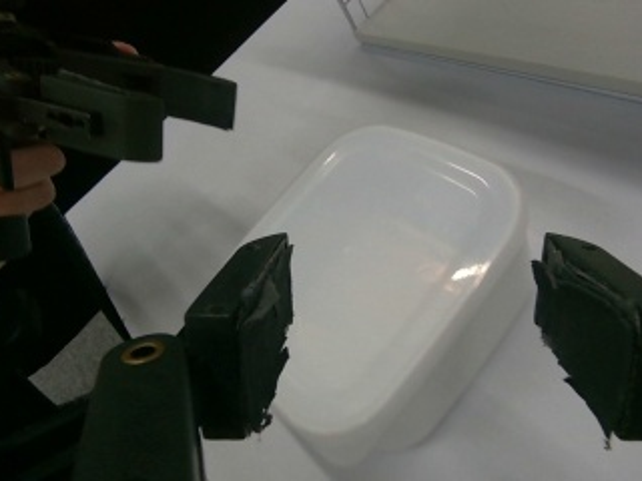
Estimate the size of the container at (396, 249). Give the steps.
Physical span ~ 12.2 cm
Opposite edges: (274, 404), (492, 164)
Apparent span = sqrt((492 - 274)**2 + (404 - 164)**2) = 324 px
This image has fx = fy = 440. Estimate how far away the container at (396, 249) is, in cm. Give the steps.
Depth = focal length * physical span / apparent span = 440 * 12.2 / 324 = 16.6 cm
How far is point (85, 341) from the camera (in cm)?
126.7
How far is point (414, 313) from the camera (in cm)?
15.3
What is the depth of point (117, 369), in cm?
6.3
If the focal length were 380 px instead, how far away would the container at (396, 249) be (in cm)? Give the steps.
Depth = focal length * physical span / apparent span = 380 * 12.2 / 324 = 14.3 cm
